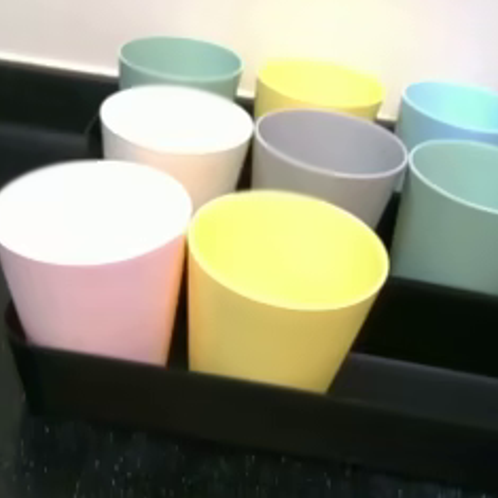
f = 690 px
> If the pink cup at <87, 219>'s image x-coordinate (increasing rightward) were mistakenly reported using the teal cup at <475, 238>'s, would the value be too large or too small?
Too large
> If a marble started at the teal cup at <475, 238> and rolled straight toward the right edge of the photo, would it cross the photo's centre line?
No
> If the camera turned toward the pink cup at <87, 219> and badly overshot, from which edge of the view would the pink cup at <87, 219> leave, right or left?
Right
